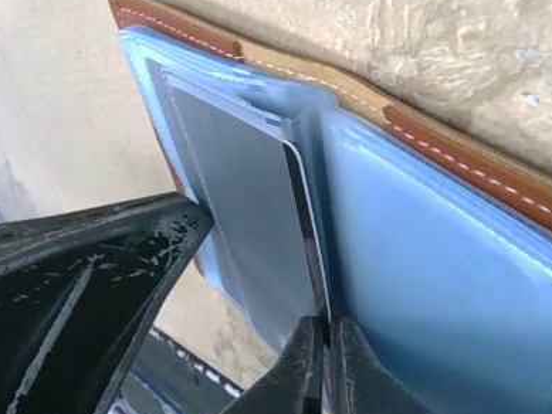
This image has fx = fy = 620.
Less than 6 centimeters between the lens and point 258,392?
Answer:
No.
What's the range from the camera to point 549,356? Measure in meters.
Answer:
0.088 meters.
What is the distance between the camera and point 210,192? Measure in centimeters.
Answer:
17.5 centimeters.
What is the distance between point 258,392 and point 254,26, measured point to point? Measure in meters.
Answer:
0.083 meters.
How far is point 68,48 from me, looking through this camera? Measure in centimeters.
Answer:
25.5 centimeters.
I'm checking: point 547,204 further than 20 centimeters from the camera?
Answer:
No.
